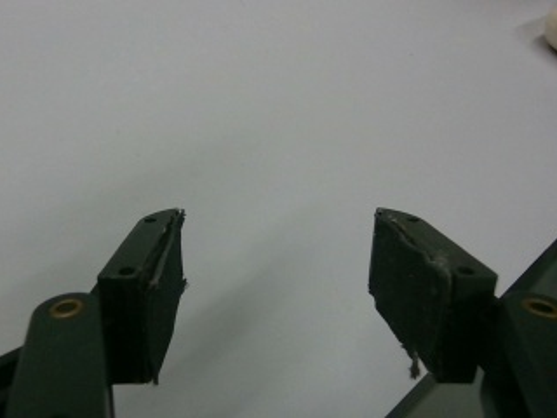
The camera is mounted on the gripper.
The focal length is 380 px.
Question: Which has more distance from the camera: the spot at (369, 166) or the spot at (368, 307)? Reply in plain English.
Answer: Of the two, the spot at (368, 307) and the spot at (369, 166), the farther is the spot at (369, 166).

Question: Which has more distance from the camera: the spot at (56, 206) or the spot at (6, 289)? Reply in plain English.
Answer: Of the two, the spot at (6, 289) and the spot at (56, 206), the farther is the spot at (56, 206).

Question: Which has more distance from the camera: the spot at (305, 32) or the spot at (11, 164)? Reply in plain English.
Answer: Of the two, the spot at (11, 164) and the spot at (305, 32), the farther is the spot at (305, 32).

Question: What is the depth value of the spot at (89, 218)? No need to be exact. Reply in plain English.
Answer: The spot at (89, 218) is at a depth of 16 cm.

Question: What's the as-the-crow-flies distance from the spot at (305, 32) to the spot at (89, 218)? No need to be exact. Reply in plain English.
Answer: The spot at (89, 218) lies at a distance from the spot at (305, 32) of about 18 cm.

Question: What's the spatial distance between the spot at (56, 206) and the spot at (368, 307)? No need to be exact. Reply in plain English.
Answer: The spot at (56, 206) and the spot at (368, 307) sit about 14 cm from each other.

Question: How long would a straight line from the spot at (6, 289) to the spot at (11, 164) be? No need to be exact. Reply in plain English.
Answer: A string stretched from the spot at (6, 289) to the spot at (11, 164) would measure 6 cm.

